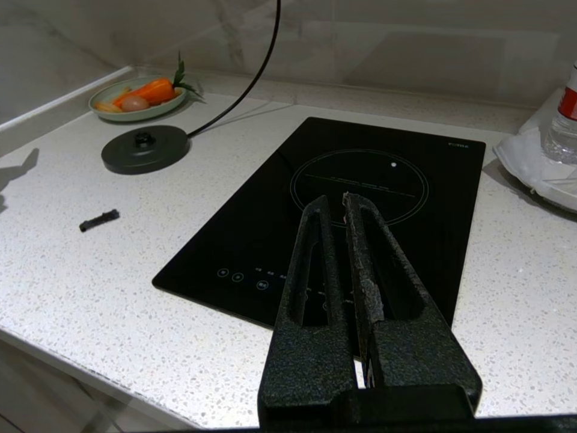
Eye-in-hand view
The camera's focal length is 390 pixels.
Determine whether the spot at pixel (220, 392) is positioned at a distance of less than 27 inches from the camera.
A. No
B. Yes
B. Yes
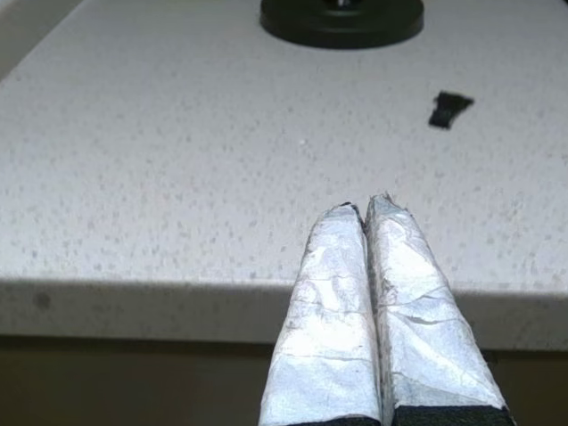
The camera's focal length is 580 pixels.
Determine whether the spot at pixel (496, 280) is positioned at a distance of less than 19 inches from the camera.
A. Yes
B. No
A. Yes
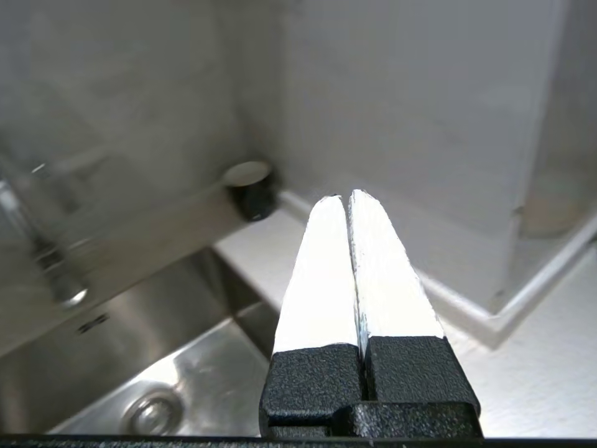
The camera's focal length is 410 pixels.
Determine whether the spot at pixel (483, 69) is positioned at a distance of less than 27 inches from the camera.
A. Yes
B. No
A. Yes
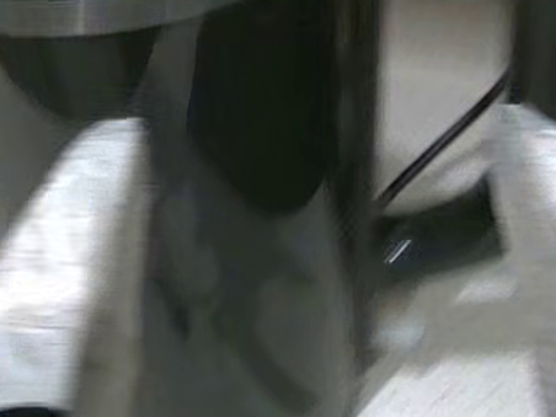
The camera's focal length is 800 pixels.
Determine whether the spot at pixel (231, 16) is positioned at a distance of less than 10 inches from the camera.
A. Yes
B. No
A. Yes
